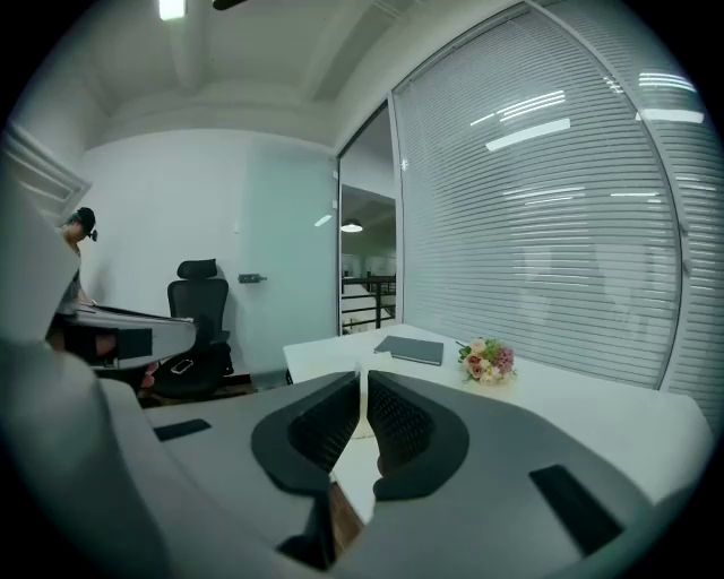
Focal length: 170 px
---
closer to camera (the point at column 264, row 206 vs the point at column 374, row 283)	point at column 264, row 206
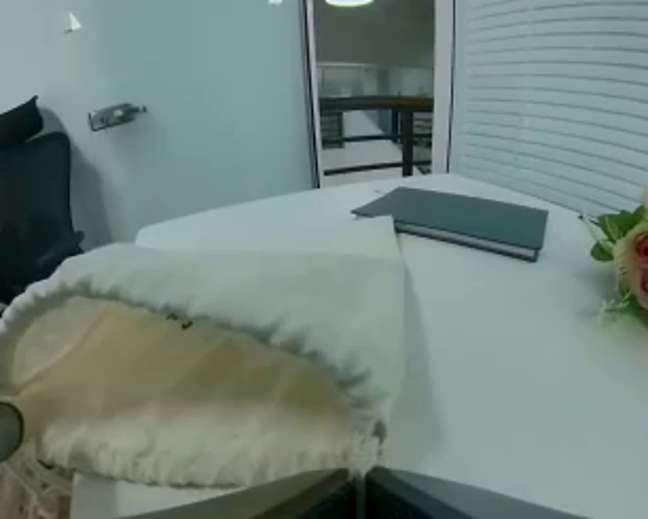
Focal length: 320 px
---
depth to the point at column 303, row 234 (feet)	1.2
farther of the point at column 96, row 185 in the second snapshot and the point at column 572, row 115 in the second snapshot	point at column 96, row 185 in the second snapshot
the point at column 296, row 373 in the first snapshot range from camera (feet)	1.4
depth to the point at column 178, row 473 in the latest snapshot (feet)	0.4
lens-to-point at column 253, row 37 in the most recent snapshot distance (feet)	4.1
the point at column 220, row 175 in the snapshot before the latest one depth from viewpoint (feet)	3.5
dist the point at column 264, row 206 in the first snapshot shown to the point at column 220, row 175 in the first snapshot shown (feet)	1.7
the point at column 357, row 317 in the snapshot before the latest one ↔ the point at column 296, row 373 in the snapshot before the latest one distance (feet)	6.3
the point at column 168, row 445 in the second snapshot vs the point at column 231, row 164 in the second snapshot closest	point at column 168, row 445 in the second snapshot
